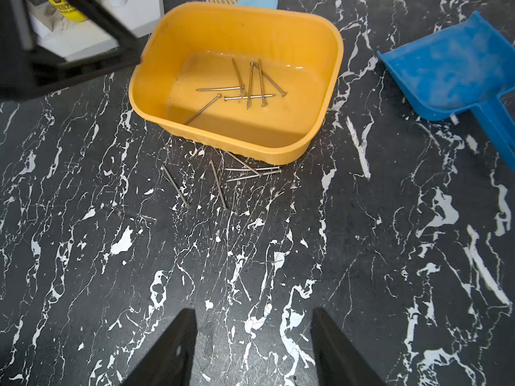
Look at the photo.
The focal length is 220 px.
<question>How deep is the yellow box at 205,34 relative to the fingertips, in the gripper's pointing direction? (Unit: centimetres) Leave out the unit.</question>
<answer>32.0</answer>
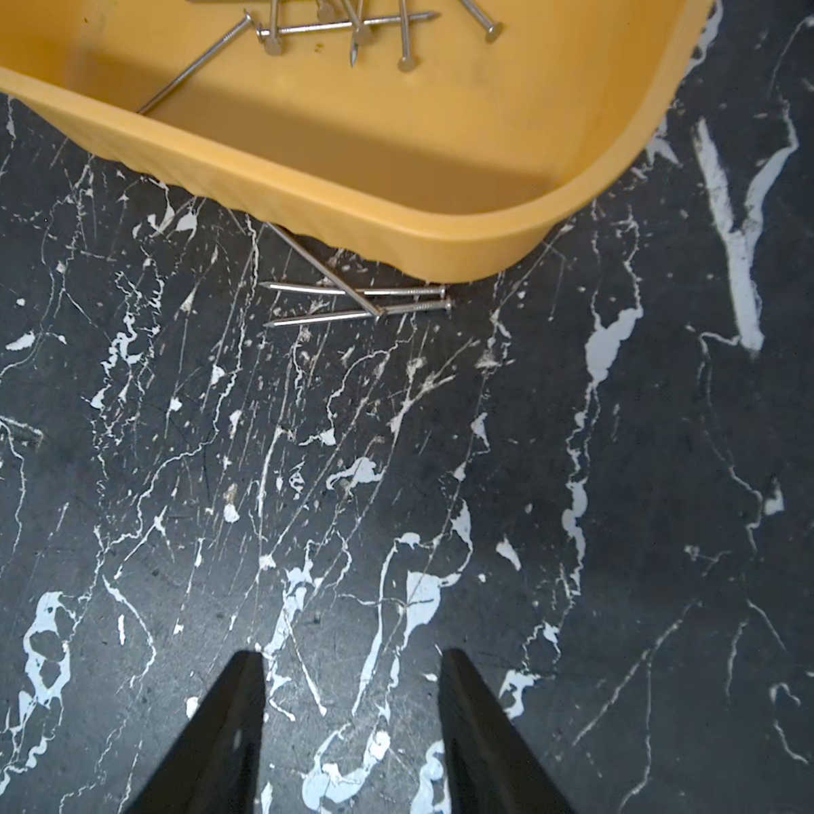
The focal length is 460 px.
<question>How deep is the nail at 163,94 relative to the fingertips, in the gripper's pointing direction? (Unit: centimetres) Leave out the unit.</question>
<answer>17.3</answer>
